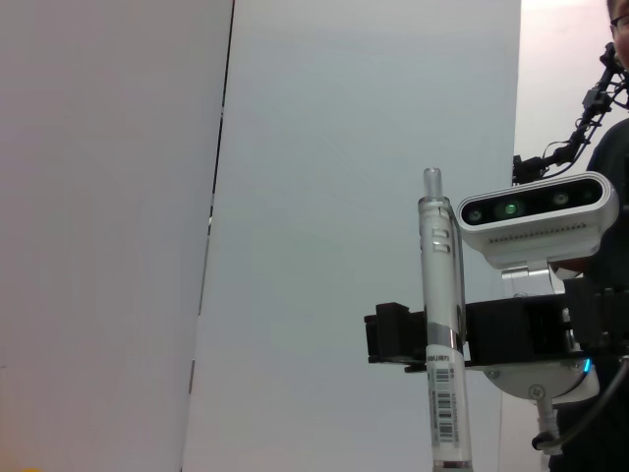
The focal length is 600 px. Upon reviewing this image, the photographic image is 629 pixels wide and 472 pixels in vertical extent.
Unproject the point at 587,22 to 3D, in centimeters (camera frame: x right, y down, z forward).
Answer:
(93.3, -72.5, 202.0)

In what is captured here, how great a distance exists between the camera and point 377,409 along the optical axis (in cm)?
76.5

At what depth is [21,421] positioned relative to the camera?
52.3 cm

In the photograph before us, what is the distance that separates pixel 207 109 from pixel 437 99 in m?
0.30

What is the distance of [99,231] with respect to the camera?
601 mm

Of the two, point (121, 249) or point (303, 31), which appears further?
point (303, 31)

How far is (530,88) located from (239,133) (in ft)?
5.00

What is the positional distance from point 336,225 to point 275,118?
6.73 inches

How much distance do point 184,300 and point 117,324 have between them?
13.9 centimetres

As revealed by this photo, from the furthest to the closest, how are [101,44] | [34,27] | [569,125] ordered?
[569,125], [101,44], [34,27]

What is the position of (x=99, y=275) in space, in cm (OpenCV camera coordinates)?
(-21.0, 3.7, 60.6)

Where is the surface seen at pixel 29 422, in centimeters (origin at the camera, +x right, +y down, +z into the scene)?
(-24.5, 16.2, 53.3)

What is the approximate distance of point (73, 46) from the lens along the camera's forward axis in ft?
1.80

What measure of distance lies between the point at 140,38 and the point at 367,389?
0.50m

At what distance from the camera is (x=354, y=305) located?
0.78m

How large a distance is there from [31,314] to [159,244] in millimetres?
204

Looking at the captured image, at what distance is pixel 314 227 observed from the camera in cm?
80.0

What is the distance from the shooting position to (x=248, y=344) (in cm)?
80.4

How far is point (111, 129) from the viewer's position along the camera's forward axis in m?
0.61

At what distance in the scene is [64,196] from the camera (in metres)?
0.55

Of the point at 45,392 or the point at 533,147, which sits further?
the point at 533,147

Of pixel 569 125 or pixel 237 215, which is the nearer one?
pixel 237 215

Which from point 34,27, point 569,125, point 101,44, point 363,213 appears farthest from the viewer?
point 569,125
